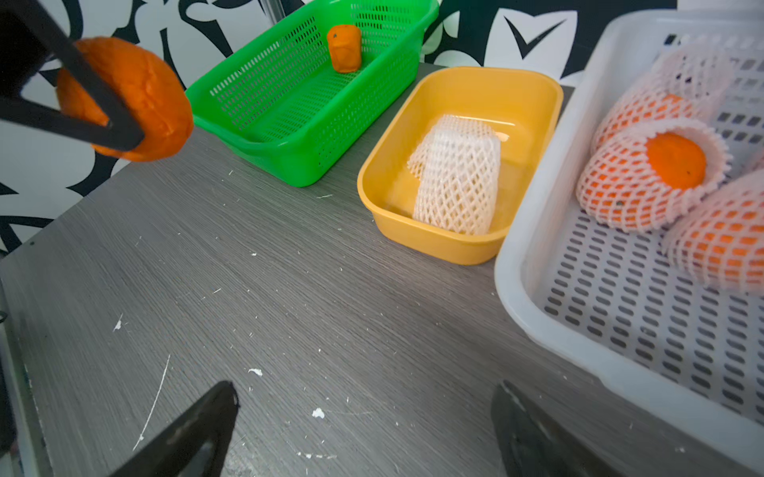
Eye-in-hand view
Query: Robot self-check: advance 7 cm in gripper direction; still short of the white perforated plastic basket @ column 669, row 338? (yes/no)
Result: yes
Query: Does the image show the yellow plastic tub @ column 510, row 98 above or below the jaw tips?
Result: The yellow plastic tub @ column 510, row 98 appears above the jaw tips in the image.
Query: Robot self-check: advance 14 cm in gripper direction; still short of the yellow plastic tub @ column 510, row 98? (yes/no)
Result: yes
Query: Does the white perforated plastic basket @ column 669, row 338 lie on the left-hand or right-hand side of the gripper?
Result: From what I can see, right.
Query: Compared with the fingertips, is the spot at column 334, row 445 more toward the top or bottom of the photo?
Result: The spot at column 334, row 445 is closer to the bottom edge than the fingertips.
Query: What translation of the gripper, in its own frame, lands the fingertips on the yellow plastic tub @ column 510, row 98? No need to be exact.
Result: Shift 7 in to the right, 3 in up and 13 in forward.
